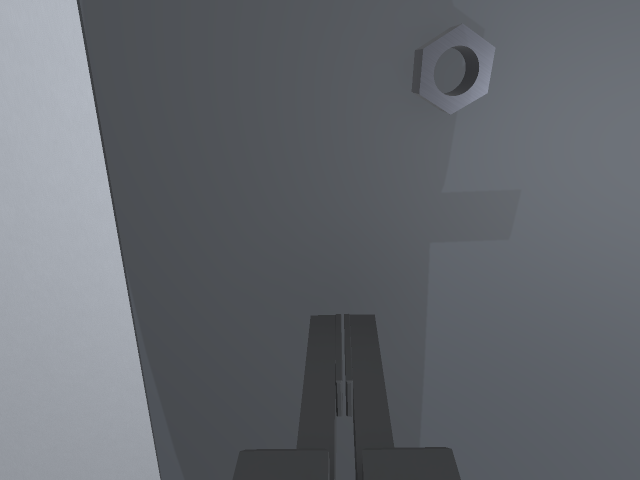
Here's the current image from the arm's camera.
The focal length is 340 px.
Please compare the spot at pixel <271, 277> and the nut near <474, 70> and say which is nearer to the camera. the nut near <474, 70>
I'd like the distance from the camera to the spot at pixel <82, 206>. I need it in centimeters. 114.3 cm
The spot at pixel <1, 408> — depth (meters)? 1.614 m
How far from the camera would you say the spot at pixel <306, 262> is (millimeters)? 131 mm
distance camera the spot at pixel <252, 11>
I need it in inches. 3.7 in
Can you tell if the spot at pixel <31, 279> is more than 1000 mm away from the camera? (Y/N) Y
